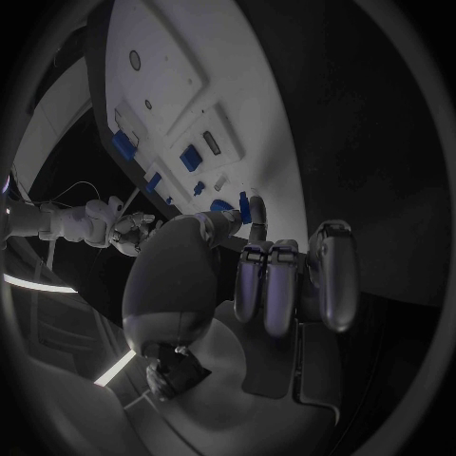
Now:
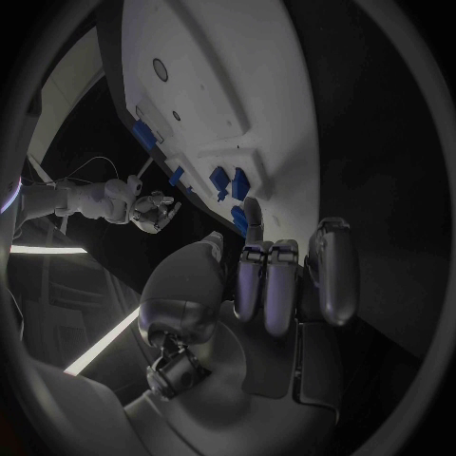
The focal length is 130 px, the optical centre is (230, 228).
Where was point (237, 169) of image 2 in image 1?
[205, 134]
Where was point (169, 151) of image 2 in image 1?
[147, 162]
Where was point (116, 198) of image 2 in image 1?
[96, 217]
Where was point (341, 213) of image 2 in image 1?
[318, 135]
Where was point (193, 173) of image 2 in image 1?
[170, 177]
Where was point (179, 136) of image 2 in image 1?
[153, 135]
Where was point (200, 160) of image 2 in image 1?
[173, 149]
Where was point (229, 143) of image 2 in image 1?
[195, 113]
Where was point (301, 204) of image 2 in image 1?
[274, 147]
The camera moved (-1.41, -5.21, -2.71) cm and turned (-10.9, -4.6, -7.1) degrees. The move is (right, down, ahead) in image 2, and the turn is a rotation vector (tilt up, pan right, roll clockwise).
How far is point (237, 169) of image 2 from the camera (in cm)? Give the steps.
Same point in image 1: (205, 134)
Lens distortion: too large to triangulate
Depth by eye ~ 13.2 cm
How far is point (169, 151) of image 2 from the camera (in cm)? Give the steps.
Same point in image 1: (147, 162)
Lens distortion: too large to triangulate
Depth by eye ~ 27.6 cm
